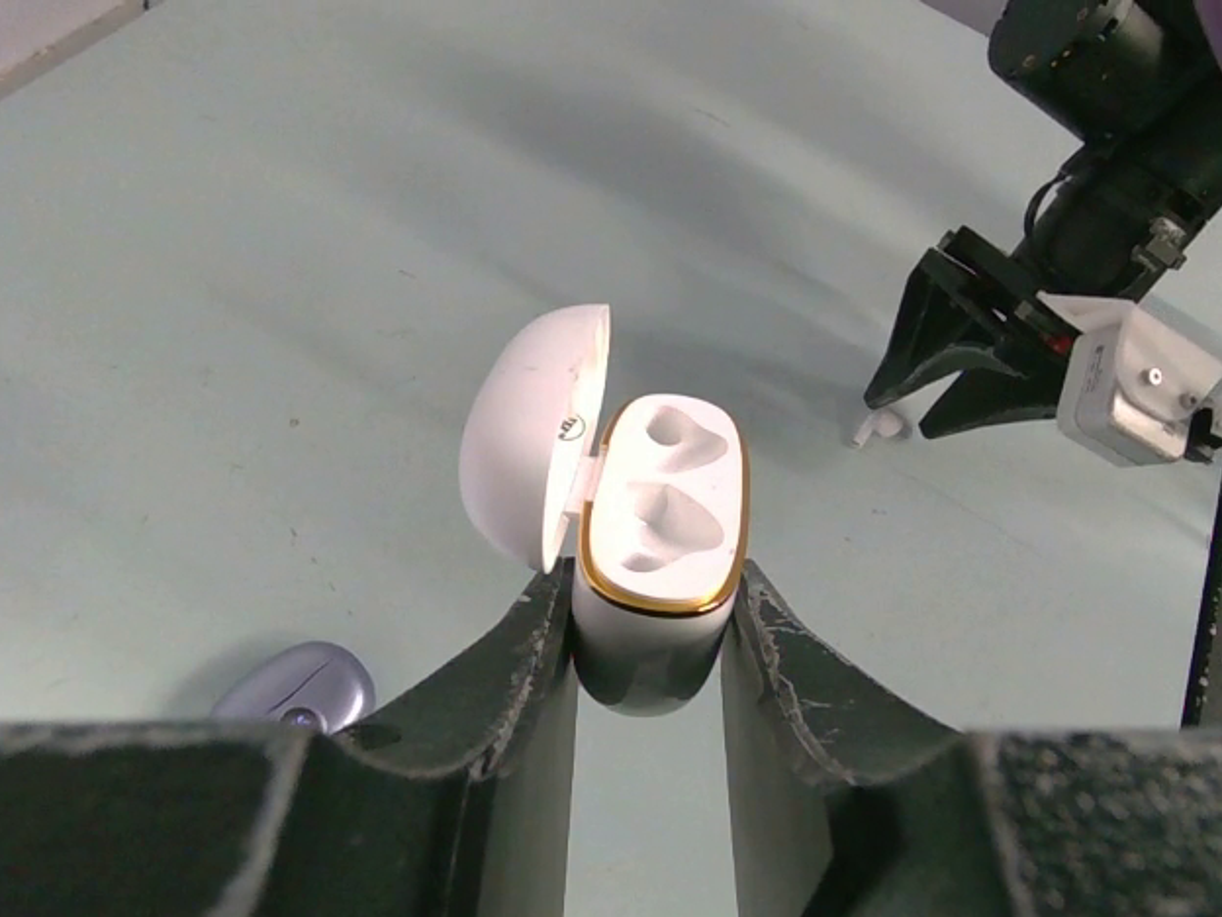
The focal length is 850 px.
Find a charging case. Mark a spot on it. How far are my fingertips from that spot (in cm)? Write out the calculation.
Where the fingertips would meet: pixel (658, 579), depth: about 14.9 cm
Charging case: pixel (647, 490), depth: about 12.2 cm
Forward = object depth - fingertip depth = 12.2 - 14.9 = -2.7 cm
Right of the fingertips: about -0.1 cm
Down from the fingertips: about -1.6 cm
Straight-line distance = sqrt(forward^2 + right^2 + down^2) = sqrt((-2.7)^2 + (-0.1)^2 + (-1.6)^2) = 3.1 cm
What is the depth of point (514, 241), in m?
0.479
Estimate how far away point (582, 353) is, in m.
0.117
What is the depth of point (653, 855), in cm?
34.5
